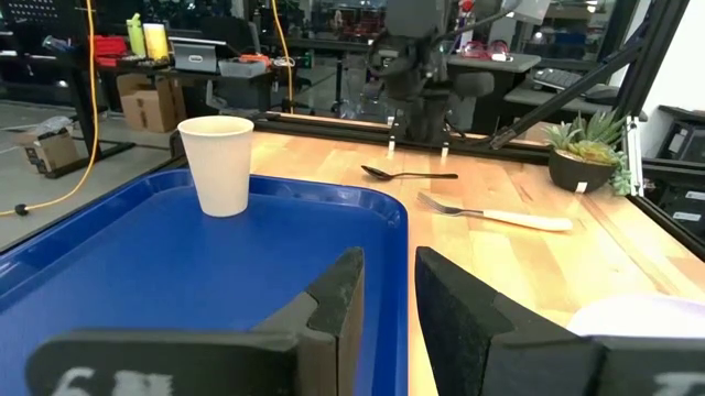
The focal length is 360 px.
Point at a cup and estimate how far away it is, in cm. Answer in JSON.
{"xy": [231, 149], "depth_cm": 41.2}
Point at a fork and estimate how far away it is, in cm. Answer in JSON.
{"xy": [534, 221], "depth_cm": 50.2}
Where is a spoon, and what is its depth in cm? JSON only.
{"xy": [380, 175], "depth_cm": 60.4}
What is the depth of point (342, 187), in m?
0.50
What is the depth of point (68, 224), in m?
0.37
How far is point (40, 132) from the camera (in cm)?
237.8
